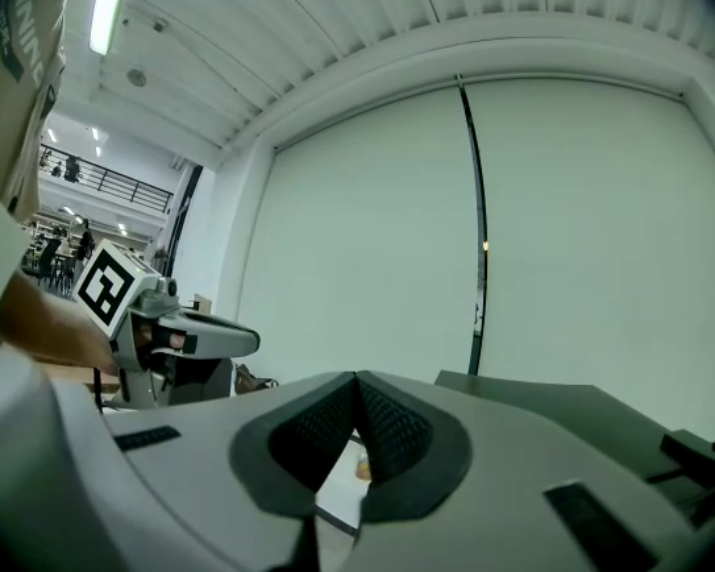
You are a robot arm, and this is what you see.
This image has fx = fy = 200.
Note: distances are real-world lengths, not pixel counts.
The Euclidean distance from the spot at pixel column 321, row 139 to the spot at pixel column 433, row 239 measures 1259 mm.
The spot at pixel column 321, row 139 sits 1341 mm from the camera.
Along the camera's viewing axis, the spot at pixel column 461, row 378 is 403 mm out.
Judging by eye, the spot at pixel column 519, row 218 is 666 mm from the camera.
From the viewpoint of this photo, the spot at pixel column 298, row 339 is 1155 mm away.
